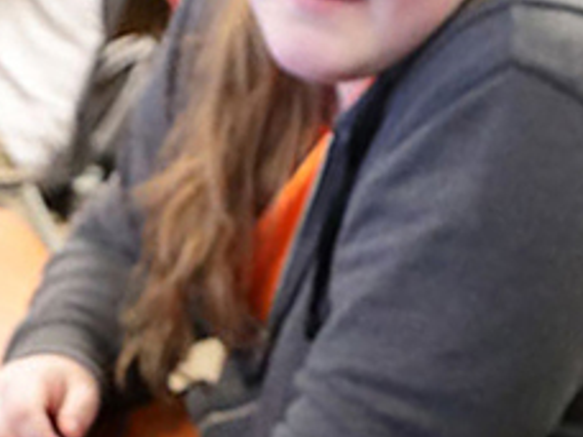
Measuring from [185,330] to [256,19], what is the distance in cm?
23

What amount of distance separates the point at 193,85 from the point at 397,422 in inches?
22.1

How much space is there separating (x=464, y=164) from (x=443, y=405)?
0.14 meters

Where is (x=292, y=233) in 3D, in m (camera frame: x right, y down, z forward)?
(0.00, 0.01, 1.38)

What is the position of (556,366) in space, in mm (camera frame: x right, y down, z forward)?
(145, 83, 1083)

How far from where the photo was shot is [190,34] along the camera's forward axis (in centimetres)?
162

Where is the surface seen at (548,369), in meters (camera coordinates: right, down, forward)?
(0.14, 0.08, 1.08)

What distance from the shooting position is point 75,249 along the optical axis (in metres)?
1.54

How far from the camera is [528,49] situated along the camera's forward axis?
1104mm

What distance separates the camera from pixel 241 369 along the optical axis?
4.38 ft

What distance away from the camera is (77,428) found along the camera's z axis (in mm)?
1254

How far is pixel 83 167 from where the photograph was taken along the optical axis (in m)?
2.76

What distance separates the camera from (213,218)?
142cm

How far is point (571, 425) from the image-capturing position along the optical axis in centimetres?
121

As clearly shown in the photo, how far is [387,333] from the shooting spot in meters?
1.08
